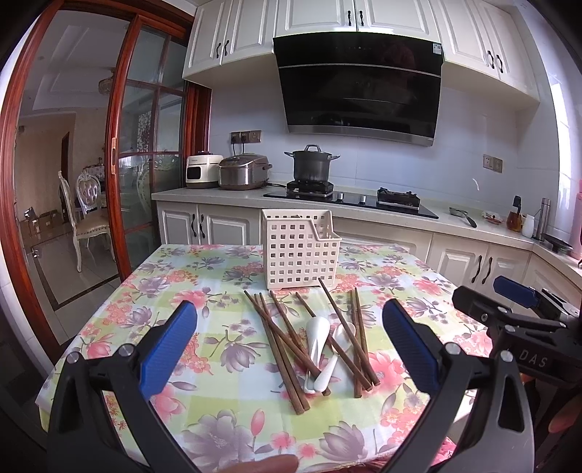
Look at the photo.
At which pixel can you see a pot, and how far away, in millimeters?
Answer:
(x=313, y=165), 1076 mm
Can you see the floral tablecloth?
Answer:
yes
The cream perforated utensil basket is how far from the camera? Roughly is fine.
Answer:
~421 mm
